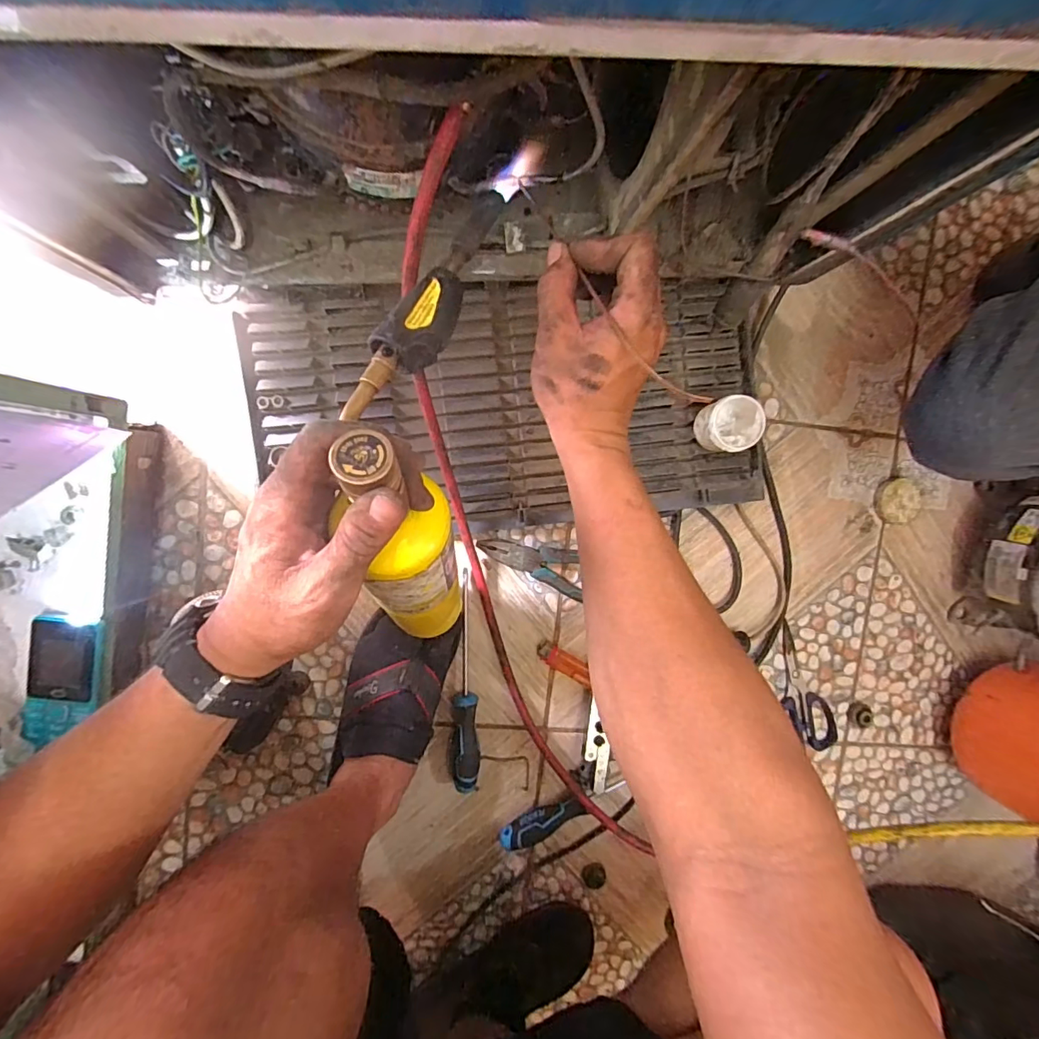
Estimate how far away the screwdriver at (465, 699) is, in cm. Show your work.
Opposite edges: (465, 568), (464, 795)
Physical span across the line of sight ≈ 25.9 cm
Span in the image = √((465 − 464)² + (795 − 568)²) = 227 px
Focal length ≈ 490 px
Distance from the camera = focal length × physical span ÷ span in the image = 490 × 25.9 ÷ 227 = 55.9 cm
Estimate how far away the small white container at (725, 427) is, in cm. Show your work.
Opposite edges: (692, 423), (766, 423)
Physical span across the line of sight ≈ 7.7 cm
Span in the image = 766 − 692 = 74 px
Distance from the camera = focal length × physical span ÷ span in the image = 490 × 7.7 ÷ 74 = 51.0 cm
